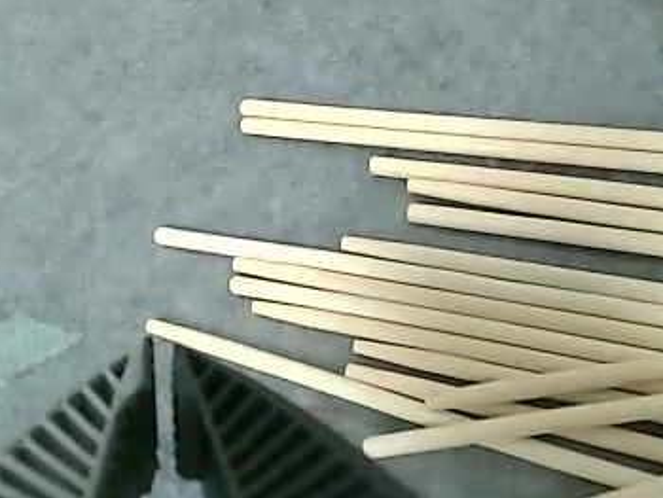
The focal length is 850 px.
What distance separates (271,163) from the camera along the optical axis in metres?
0.27

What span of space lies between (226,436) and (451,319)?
131 mm

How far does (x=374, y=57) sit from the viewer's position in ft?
0.88

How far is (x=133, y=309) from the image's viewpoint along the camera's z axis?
25.9 cm

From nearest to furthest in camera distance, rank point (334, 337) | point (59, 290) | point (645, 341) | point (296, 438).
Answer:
point (296, 438) → point (645, 341) → point (334, 337) → point (59, 290)

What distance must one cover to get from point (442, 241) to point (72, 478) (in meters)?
0.16

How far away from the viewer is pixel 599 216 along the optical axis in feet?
0.77

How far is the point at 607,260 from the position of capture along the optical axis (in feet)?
0.77

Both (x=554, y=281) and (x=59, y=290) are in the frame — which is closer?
(x=554, y=281)

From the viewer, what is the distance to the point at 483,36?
10.31 inches

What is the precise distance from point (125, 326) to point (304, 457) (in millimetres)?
164

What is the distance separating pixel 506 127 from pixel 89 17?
154 millimetres

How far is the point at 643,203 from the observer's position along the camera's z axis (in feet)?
0.76

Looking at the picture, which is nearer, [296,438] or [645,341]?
[296,438]

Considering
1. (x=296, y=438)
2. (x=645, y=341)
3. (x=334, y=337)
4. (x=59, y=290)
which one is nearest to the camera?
(x=296, y=438)

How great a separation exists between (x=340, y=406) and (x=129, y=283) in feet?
0.25

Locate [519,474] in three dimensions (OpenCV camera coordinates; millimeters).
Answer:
(46, 56, 221)

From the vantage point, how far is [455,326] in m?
0.23

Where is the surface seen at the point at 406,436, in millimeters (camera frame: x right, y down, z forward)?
(19, 48, 227)

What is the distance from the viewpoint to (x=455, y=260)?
0.782 feet

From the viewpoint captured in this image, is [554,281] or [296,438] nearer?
[296,438]

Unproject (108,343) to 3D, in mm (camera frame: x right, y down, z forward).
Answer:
(-68, 29, 257)

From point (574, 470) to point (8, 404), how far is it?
16.3 centimetres
